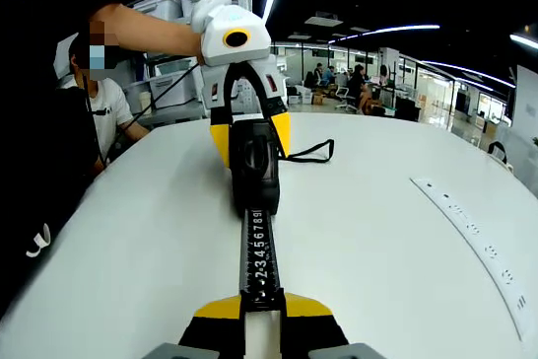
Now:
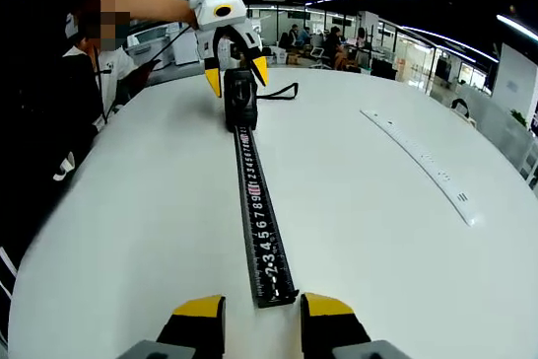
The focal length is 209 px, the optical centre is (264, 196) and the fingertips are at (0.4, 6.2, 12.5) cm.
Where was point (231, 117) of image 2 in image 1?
[239, 198]
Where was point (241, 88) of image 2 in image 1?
[254, 152]
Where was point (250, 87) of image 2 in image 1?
[268, 149]
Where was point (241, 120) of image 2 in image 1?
[257, 199]
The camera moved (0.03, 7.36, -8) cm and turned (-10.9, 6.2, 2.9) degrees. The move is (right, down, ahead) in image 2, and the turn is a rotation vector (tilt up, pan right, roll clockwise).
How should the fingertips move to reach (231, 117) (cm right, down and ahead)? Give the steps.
Match in image 1: (239, 198)
Lens distortion: too large to triangulate
Depth ≈ 27.3 cm
Right of the camera ≈ -4.6 cm
Down from the camera ≈ -10.9 cm
Offset = (right, down, depth) - fingertips = (-4.6, -10.9, 27.3) - (0.4, 6.2, 12.5) = (-5.0, -17.1, 14.8) cm
If I closed now, would that point be between the fingertips? no
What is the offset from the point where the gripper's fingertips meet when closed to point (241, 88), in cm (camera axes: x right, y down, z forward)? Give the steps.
Match in image 1: (254, 152)
Lens distortion: too large to triangulate
Depth ≈ 25.1 cm
Right of the camera ≈ -3.0 cm
Down from the camera ≈ -14.5 cm
Offset = (right, down, depth) - fingertips = (-3.0, -14.5, 25.1) - (0.4, 6.2, 12.5) = (-3.4, -20.7, 12.6) cm
If I closed now, would that point be between the fingertips? no
